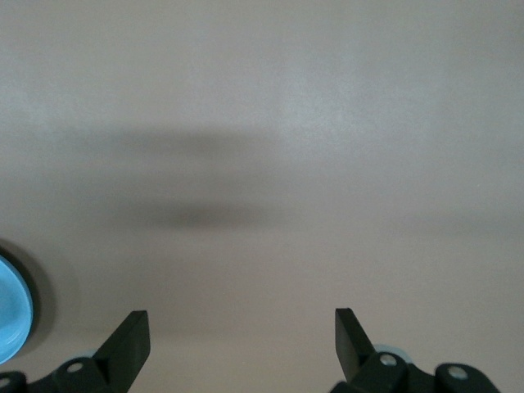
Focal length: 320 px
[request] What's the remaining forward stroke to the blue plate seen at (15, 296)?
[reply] Around 27.0 cm forward.
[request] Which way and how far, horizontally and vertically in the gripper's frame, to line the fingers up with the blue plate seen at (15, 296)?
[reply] It's 33.7 cm left and 11.1 cm down.
